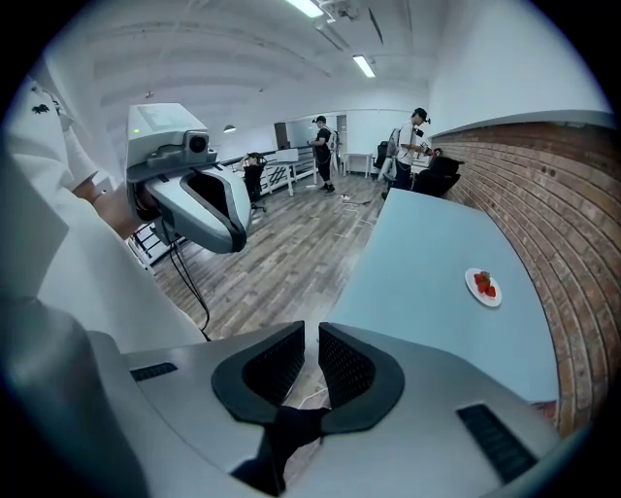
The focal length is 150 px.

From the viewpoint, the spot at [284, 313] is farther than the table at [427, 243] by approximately 0.67 m.
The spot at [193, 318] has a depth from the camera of 1.10 m.
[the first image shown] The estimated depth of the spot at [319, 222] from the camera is 2.12 m.
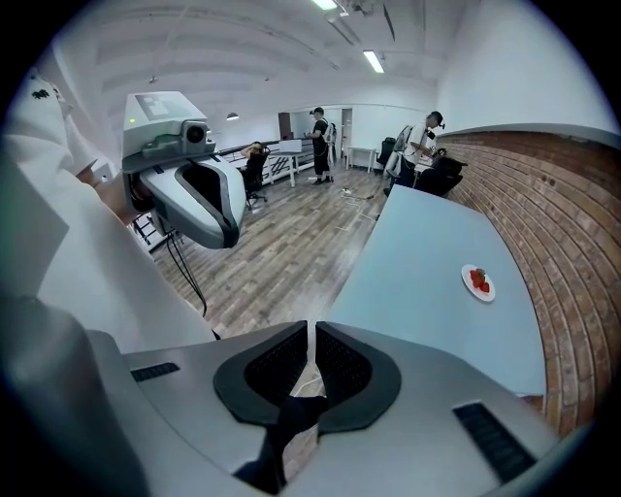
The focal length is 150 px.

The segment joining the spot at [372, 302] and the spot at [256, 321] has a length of 1.02 m.
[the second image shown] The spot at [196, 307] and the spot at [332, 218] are 1.94 m apart.
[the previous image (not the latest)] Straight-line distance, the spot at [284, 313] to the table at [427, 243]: 1.08 m.
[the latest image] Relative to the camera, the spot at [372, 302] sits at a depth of 0.34 m.
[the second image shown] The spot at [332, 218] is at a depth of 2.06 m.
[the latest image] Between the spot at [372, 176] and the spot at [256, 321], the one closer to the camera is the spot at [256, 321].
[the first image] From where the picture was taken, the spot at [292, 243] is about 1.81 m away.
